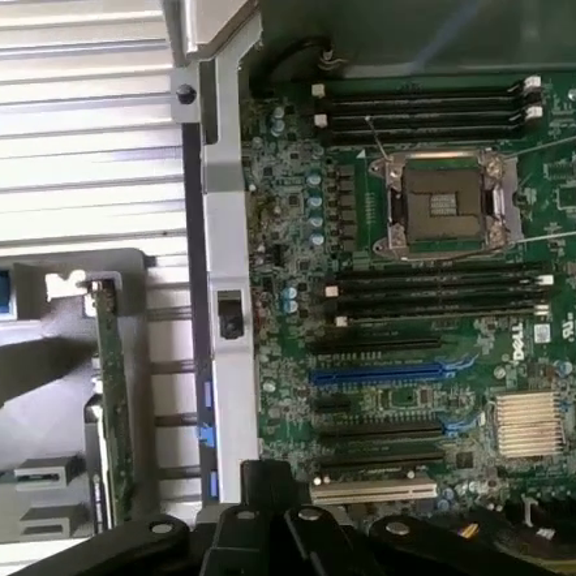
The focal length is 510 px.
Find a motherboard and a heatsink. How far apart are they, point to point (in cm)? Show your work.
Motherboard: pixel (446, 240), depth ≈ 35.7 cm
Heatsink: pixel (531, 430), depth ≈ 35.2 cm
Offset in the image plane ≈ 14.4 cm
Depth offset = 35.7 - 35.2 = 0.5 cm
Straight-line distance = √(offset in the image plane² + depth offset²) = √(14.4² + 0.5²) = 14.4 cm
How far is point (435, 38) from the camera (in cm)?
31.3
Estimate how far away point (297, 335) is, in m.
0.359
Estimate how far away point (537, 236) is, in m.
0.359
